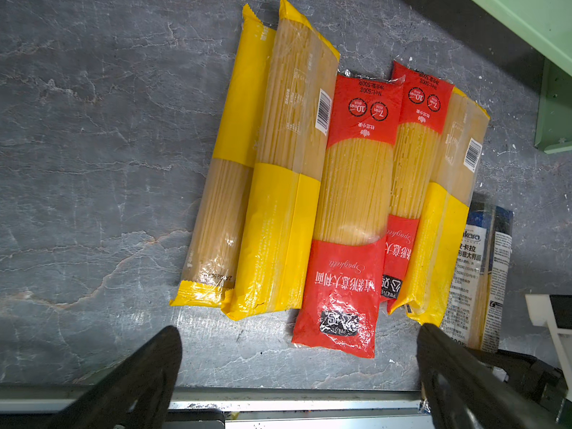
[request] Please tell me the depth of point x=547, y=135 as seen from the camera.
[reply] 37.6 centimeters.
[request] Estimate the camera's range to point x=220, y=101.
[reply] 25.2 centimeters.
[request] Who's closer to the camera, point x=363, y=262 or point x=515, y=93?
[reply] Point x=363, y=262.
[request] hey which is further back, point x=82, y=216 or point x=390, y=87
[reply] Point x=390, y=87.
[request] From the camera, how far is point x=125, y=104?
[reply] 23.1 centimeters.
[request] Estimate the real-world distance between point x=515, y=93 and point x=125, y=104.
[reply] 55.1 centimeters.
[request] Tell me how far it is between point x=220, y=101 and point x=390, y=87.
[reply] 18.7 centimeters.
